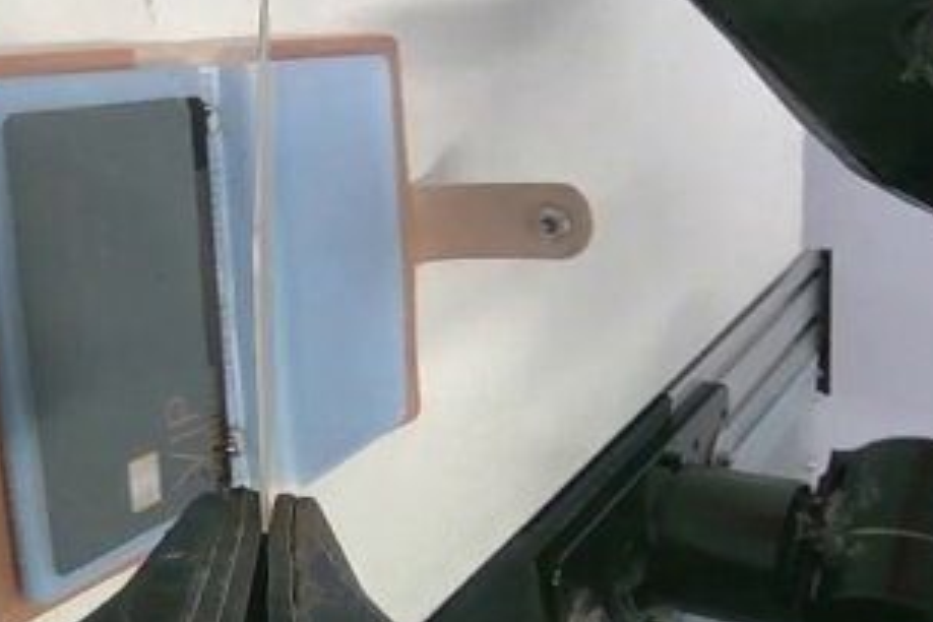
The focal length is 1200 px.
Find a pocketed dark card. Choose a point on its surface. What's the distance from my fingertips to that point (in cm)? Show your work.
Where the fingertips would meet: pixel (272, 507), depth ≈ 15.0 cm
Pocketed dark card: pixel (102, 181), depth ≈ 22.7 cm
Forward = object depth - fingertip depth = 22.7 - 15.0 = 7.7 cm
Right of the fingertips ≈ -3.5 cm
Down from the fingertips ≈ -5.3 cm
Straight-line distance = sqrt(forward^2 + right^2 + down^2) = sqrt(7.7^2 + (-3.5)^2 + (-5.3)^2) = 10.0 cm
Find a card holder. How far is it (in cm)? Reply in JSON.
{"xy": [22, 474], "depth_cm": 21.9}
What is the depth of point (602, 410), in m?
0.465
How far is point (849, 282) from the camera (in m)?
0.719
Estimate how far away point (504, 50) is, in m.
0.365
